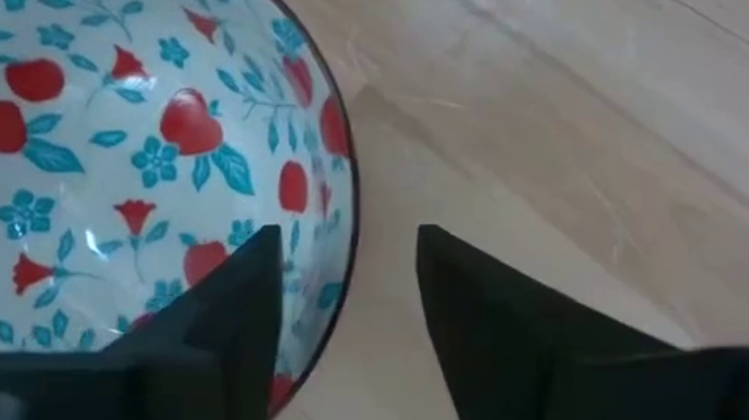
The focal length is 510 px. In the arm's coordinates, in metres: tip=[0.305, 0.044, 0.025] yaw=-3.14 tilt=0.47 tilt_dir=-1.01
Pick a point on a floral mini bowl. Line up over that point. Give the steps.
Floral mini bowl: at (113, 121)
Going straight down, the gripper lands at: (350, 240)
Gap right in the image ≈ -0.078 m
Gap up in the image ≈ 0.029 m
Image right, in the arm's axes = (cos(yaw), sin(yaw)) = (cos(-3.14), sin(-3.14)) = (-1.000, -0.002)
Image up, in the arm's axes = (-sin(yaw), cos(yaw)) = (0.002, -1.000)
Move = gap right * image right + gap up * image up = -0.078 * (-1.000, -0.002) + 0.029 * (0.002, -1.000) = (0.078, -0.029) m
Goal = tip + move = (0.305, 0.044) + (0.078, -0.029) = (0.383, 0.015) m
Distance to move = sqrt(0.078^2 + (-0.029)^2) = 0.083 m
Lined up already (within 0.02 m)? 0.083 >= 0.02, so no
